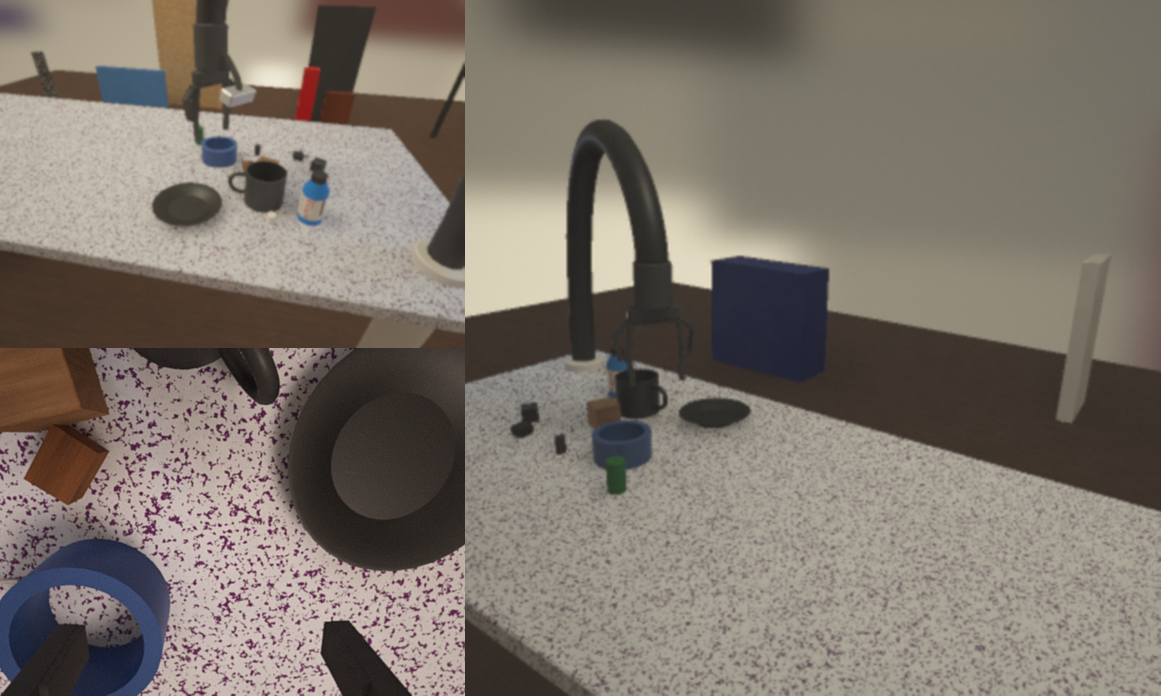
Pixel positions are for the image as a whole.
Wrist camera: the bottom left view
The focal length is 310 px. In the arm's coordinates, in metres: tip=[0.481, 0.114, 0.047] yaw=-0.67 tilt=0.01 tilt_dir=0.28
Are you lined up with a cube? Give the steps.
Cube: at (32, 387)
Going straight down, the gripper lands at: (203, 535)
Error right in the picture ~ -0.078 m
Error up in the picture ~ 0.087 m
Picture right, in the arm's axes = (cos(yaw), sin(yaw)) = (cos(-0.67), sin(-0.67)) = (0.784, -0.621)
Picture up, in the arm's axes = (-sin(yaw), cos(yaw)) = (0.621, 0.784)
Move = error right * picture right + error up * picture up = -0.078 * (0.784, -0.621) + 0.087 * (0.621, 0.784) = (-0.007, 0.117) m
Goal = tip + move = (0.481, 0.114) + (-0.007, 0.117) = (0.474, 0.231) m
Distance to move = sqrt((-0.007)**2 + 0.117**2) = 0.117 m
Lined up (within 0.02 m)? 0.117 >= 0.02, so no
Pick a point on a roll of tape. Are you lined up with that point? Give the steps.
Roll of tape: at (107, 576)
Going straight down, the gripper lands at: (203, 535)
Error right in the picture ~ -0.052 m
Error up in the picture ~ -0.007 m
Picture right, in the arm's axes = (cos(yaw), sin(yaw)) = (cos(-0.67), sin(-0.67)) = (0.784, -0.621)
Picture up, in the arm's axes = (-sin(yaw), cos(yaw)) = (0.621, 0.784)
Move = error right * picture right + error up * picture up = -0.052 * (0.784, -0.621) + (-0.007) * (0.621, 0.784) = (-0.045, 0.027) m
Goal = tip + move = (0.481, 0.114) + (-0.045, 0.027) = (0.436, 0.141) m
Distance to move = sqrt((-0.045)**2 + 0.027**2) = 0.052 m
Lined up (within 0.02 m)? 0.052 >= 0.02, so no
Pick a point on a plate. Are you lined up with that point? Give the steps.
Plate: at (405, 454)
Going straight down, the gripper lands at: (203, 535)
Error right in the picture ~ 0.129 m
Error up in the picture ~ 0.055 m
Picture right, in the arm's axes = (cos(yaw), sin(yaw)) = (cos(-0.67), sin(-0.67)) = (0.784, -0.621)
Picture up, in the arm's axes = (-sin(yaw), cos(yaw)) = (0.621, 0.784)
Move = error right * picture right + error up * picture up = 0.129 * (0.784, -0.621) + 0.055 * (0.621, 0.784) = (0.135, -0.037) m
Goal = tip + move = (0.481, 0.114) + (0.135, -0.037) = (0.616, 0.077) m
Distance to move = sqrt(0.135**2 + (-0.037)**2) = 0.140 m
Lined up (within 0.02 m)? 0.140 >= 0.02, so no
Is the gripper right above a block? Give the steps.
Block: at (66, 463)
Going straight down, the gripper lands at: (203, 535)
Error right in the picture ~ -0.077 m
Error up in the picture ~ 0.050 m
Picture right, in the arm's axes = (cos(yaw), sin(yaw)) = (cos(-0.67), sin(-0.67)) = (0.784, -0.621)
Picture up, in the arm's axes = (-sin(yaw), cos(yaw)) = (0.621, 0.784)
Move = error right * picture right + error up * picture up = -0.077 * (0.784, -0.621) + 0.050 * (0.621, 0.784) = (-0.029, 0.087) m
Goal = tip + move = (0.481, 0.114) + (-0.029, 0.087) = (0.452, 0.201) m
Distance to move = sqrt((-0.029)**2 + 0.087**2) = 0.092 m
Lined up (within 0.02 m)? 0.092 >= 0.02, so no
